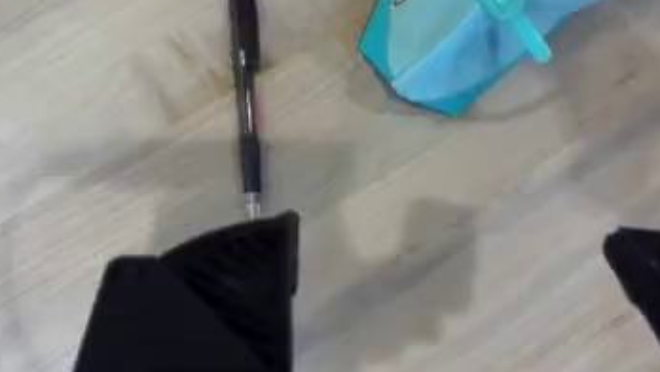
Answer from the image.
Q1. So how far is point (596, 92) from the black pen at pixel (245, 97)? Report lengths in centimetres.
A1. approximately 22.8 centimetres

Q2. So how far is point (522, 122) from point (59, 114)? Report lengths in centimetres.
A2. approximately 28.3 centimetres

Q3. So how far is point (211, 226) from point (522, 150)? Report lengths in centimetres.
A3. approximately 20.1 centimetres

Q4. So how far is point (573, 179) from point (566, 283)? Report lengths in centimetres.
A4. approximately 6.7 centimetres

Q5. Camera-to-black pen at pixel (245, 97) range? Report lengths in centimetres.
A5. approximately 40.5 centimetres

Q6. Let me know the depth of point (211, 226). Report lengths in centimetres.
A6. approximately 40.7 centimetres

